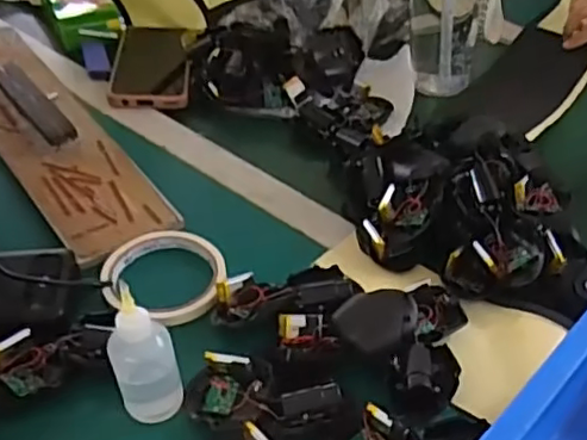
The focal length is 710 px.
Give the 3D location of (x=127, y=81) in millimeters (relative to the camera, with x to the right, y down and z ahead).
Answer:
(-192, -161, 888)

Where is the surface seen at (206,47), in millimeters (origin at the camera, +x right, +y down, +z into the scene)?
(-92, -187, 809)

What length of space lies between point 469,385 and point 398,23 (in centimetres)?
51.3

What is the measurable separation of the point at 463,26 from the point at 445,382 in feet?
1.41

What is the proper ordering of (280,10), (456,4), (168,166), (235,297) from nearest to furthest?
(235,297), (168,166), (456,4), (280,10)

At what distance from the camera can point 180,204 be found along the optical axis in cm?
63.0

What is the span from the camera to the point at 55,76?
31.02 inches

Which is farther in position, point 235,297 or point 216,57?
point 216,57

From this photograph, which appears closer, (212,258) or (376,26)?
(212,258)

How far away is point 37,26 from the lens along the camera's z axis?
0.92 meters

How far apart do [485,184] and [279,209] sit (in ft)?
0.59

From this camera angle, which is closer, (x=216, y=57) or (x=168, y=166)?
(x=168, y=166)

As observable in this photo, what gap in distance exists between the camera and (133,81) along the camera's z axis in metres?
0.89

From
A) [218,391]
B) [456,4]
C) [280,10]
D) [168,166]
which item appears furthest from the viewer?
[280,10]

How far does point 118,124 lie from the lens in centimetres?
72.8

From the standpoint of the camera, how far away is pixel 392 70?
2.631 feet

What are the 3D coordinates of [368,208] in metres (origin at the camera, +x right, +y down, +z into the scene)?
(0.065, -0.010, 0.603)

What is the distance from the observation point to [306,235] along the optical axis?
608 millimetres

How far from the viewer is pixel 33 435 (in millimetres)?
468

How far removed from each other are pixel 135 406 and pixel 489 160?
35.5 centimetres

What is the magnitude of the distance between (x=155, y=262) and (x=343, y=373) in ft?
0.66

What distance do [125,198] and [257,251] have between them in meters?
0.13

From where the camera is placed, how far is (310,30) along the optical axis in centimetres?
82.4
